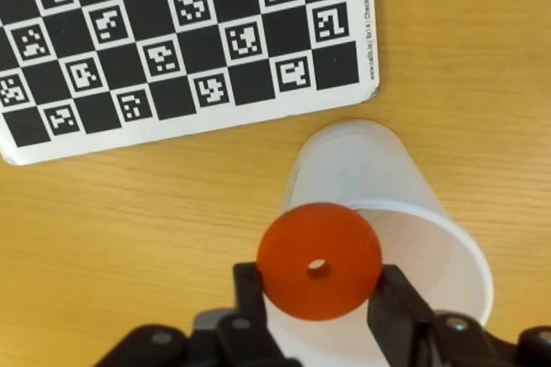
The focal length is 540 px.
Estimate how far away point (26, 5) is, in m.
0.25
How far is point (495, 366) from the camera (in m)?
0.10
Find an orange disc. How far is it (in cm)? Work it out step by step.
Pixel: (320, 246)
Edges: (304, 205), (336, 318)
Size in the image = √((336 − 304)² + (318 − 205)²) = 117 px
True size ≈ 3.6 cm
Depth = focal length × true size / size in the image = 540 × 3.6 / 117 = 16.6 cm
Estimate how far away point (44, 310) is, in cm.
38.9
